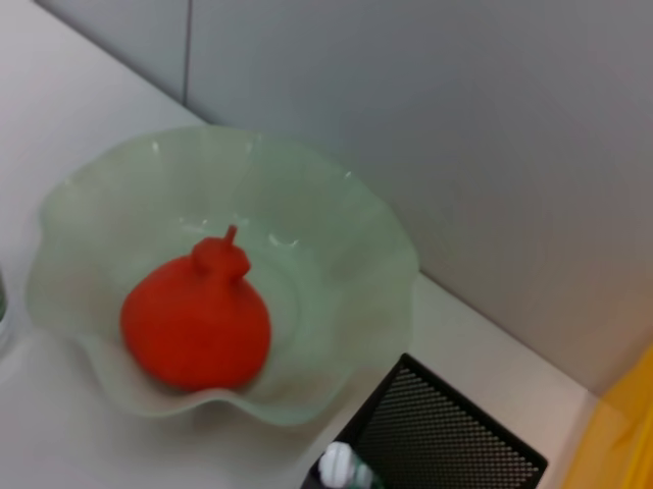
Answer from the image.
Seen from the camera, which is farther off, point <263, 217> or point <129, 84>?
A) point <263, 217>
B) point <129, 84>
B
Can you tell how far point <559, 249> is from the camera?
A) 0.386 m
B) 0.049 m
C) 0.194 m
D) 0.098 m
A
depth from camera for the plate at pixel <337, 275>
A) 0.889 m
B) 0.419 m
B
